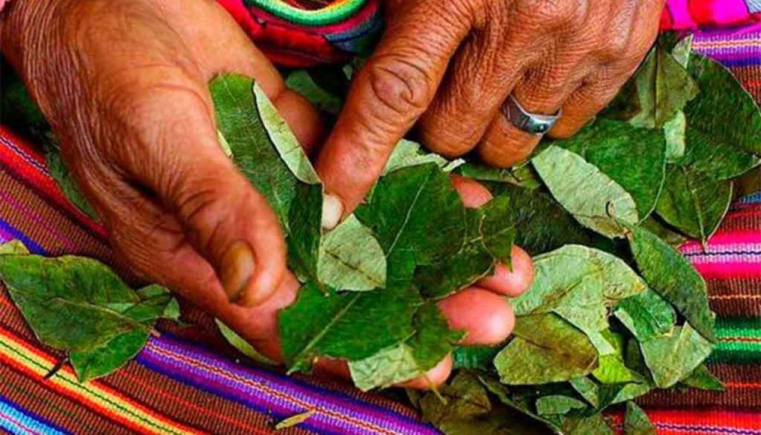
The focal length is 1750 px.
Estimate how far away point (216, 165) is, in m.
0.535
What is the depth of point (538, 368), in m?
0.634
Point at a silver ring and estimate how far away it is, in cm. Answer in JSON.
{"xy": [528, 118], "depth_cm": 65.7}
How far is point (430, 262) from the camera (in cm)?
58.7
